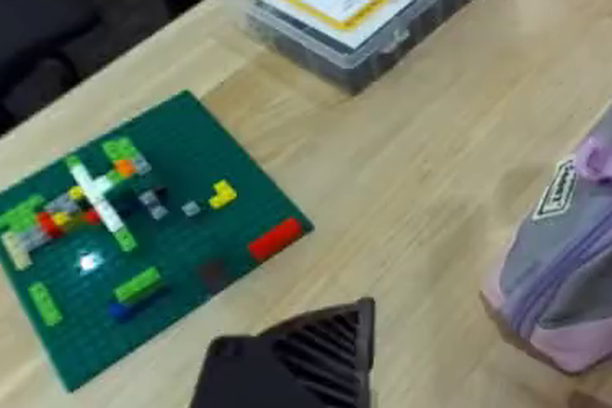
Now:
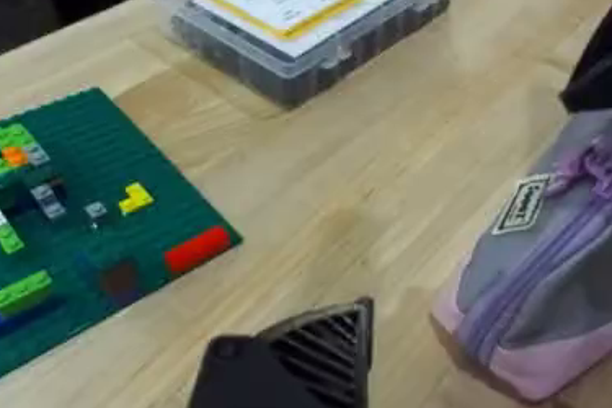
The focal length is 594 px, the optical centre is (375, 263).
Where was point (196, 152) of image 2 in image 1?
[273, 145]
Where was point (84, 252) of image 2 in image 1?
[183, 246]
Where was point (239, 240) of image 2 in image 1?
[310, 228]
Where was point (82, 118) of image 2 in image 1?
[176, 122]
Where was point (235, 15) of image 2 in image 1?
[300, 10]
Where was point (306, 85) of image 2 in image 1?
[367, 71]
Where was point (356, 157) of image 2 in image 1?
[415, 138]
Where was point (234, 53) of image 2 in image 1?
[301, 46]
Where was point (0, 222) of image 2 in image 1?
[118, 226]
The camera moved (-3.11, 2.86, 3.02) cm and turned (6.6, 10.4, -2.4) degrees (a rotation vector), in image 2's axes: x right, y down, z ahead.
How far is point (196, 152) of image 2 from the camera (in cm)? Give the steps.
Match in image 1: (273, 145)
Lens distortion: small
With the camera's turn undone = (273, 145) rotated by (-6.6, -10.4, 2.4) degrees = (164, 204)
Disparity in y = 204 - 152 = 52 px
Pixels from centre = 204 - 263 = -59 px
Depth = (focal length * move down - pixels from centre * move ahead) / disparity = (594 * 2.86 - (-59) * 3.02) / 52 = (1698.84 - (-178.18)) / 52 = 1877.02 / 52 = 36.1 cm
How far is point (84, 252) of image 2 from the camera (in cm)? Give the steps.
Match in image 1: (183, 246)
Lens distortion: small
With the camera's turn undone = (183, 246) rotated by (-6.6, -10.4, 2.4) degrees = (54, 305)
Disparity in y = 305 - 252 = 53 px
Pixels from centre = 305 - 263 = 42 px
Depth = (focal length * move down - pixels from centre * move ahead) / disparity = (594 * 2.86 - 42 * 3.02) / 53 = (1698.84 - 126.84) / 53 = 1572 / 53 = 29.7 cm
